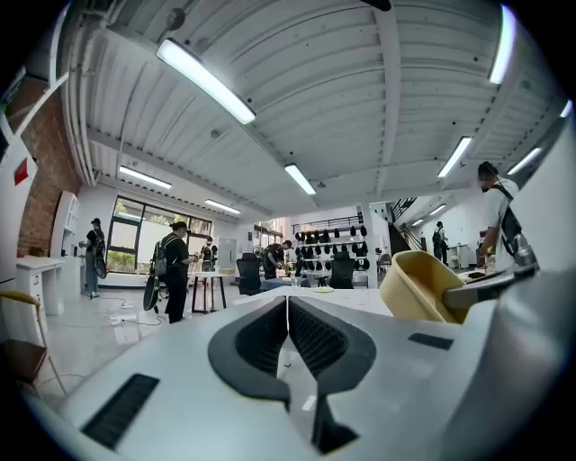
Measured from the camera, the spot at pixel <278, 282> sits behind the spot at pixel <262, 112> by seventy-one centimetres.
From the lens, the spot at pixel <173, 144> is about one hundred seventy-eight centimetres away.
Of the spot at pixel <191, 194> and the spot at pixel <347, 172>, the one sitting further away is the spot at pixel <191, 194>.
The depth of the spot at pixel <314, 181> is three hundred thirty centimetres.
